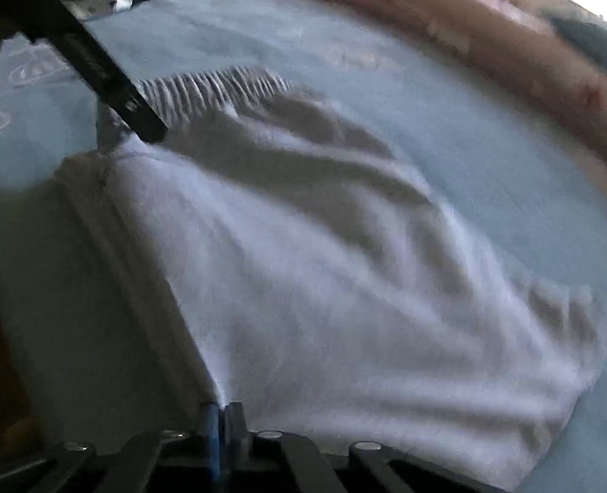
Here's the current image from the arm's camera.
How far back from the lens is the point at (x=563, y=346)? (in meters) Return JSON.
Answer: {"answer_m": 0.25}
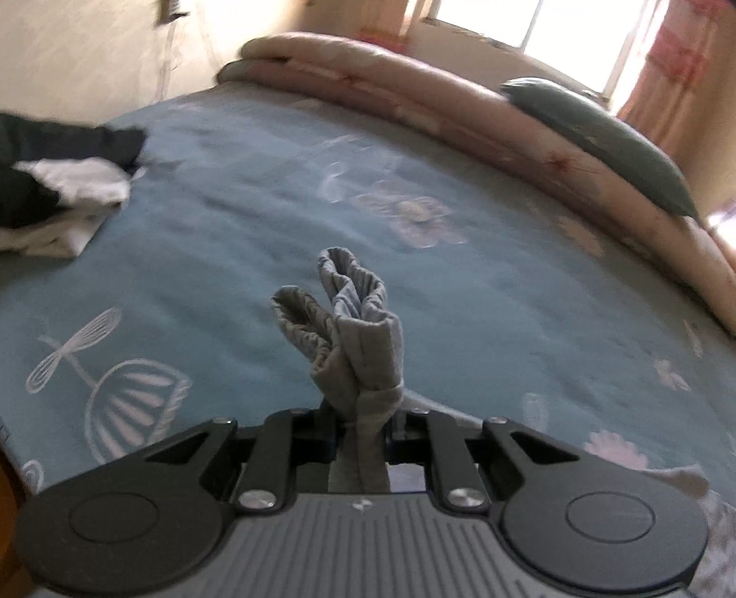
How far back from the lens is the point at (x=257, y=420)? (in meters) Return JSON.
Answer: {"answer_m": 0.25}
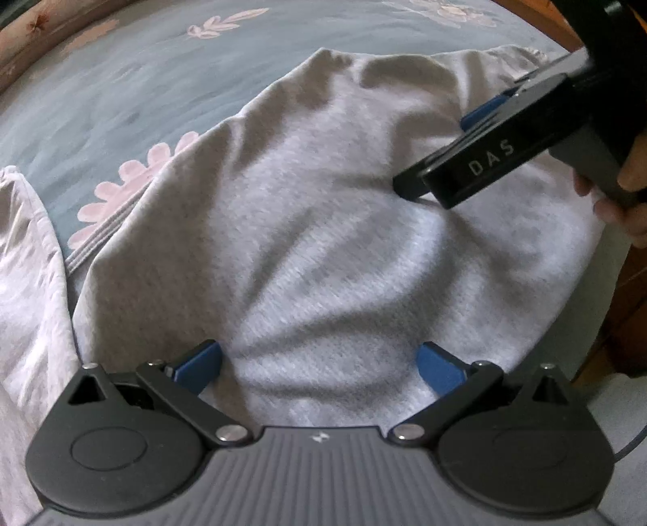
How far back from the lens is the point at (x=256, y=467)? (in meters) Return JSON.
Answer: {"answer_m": 0.05}
